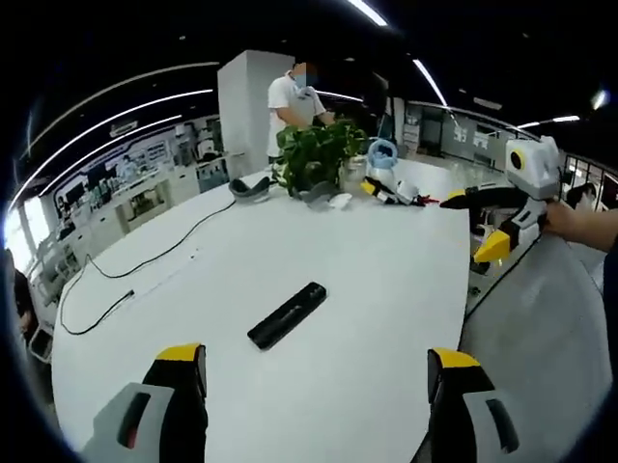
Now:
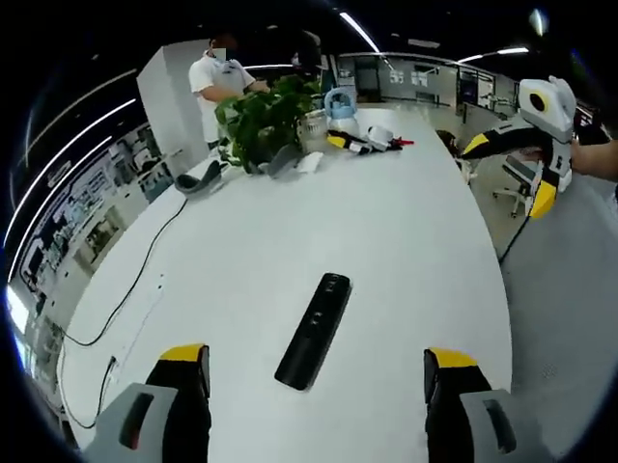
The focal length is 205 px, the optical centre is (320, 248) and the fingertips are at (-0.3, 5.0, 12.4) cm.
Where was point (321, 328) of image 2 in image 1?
[293, 315]
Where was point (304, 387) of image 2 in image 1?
[264, 347]
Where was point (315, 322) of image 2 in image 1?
[291, 311]
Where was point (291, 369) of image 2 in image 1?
[262, 334]
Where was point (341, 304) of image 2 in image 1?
[314, 304]
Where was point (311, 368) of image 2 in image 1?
[274, 338]
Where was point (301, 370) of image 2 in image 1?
[269, 338]
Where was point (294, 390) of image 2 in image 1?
[257, 348]
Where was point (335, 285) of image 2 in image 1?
[315, 291]
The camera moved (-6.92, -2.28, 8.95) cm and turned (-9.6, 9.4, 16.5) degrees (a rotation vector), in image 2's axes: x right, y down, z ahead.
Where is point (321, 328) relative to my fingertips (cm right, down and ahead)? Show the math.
Same point in image 1: (293, 315)
Lens distortion: small
Without the rotation = (293, 315) rotated by (9.6, -9.4, -16.5) degrees = (275, 290)
Shift in x = 275 − 321 = -46 px
Pixels from centre = 275 − 320 = -45 px
Depth = (focal length × move right − pixels from centre × move ahead) / shift = (205 × (-6.92) − (-45) × 8.95) / (-46) = (-1418.6 − (-402.75)) / (-46) = -1015.85 / (-46) = 22.1 cm
Right of the camera ≈ 0.0 cm
Down from the camera ≈ 9.1 cm
From the fingertips = (right, down, depth) − fingertips = (0.0, 9.1, 22.1) − (-0.3, 5.0, 12.4) = (0.3, 4.1, 9.7) cm
Would closing now pinch that exact spot? no
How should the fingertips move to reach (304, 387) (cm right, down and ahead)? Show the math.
Same point in image 1: (264, 347)
Lens distortion: too large to triangulate
Estimated depth ≈ 17.5 cm
Right of the camera ≈ -1.7 cm
Down from the camera ≈ 14.2 cm
From the fingertips = (right, down, depth) − fingertips = (-1.7, 14.2, 17.5) − (-0.3, 5.0, 12.4) = (-1.4, 9.2, 5.1) cm
Would closing now pinch that exact spot? no
